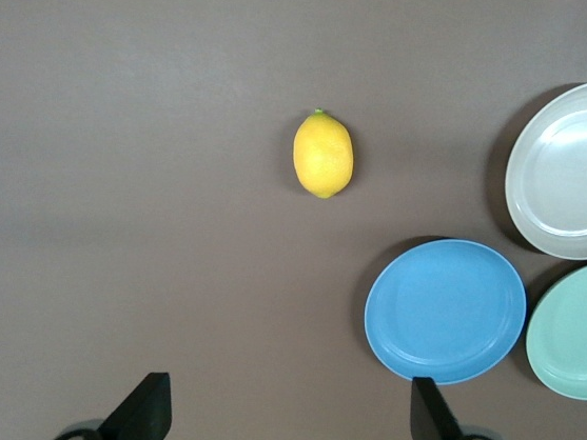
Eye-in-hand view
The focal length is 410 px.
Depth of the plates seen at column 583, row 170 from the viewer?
18.2in
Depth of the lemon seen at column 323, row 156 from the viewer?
16.3in
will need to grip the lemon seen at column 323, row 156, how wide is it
2.4in
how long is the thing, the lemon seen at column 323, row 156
3.6in
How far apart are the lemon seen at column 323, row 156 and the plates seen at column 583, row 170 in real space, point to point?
11.9in
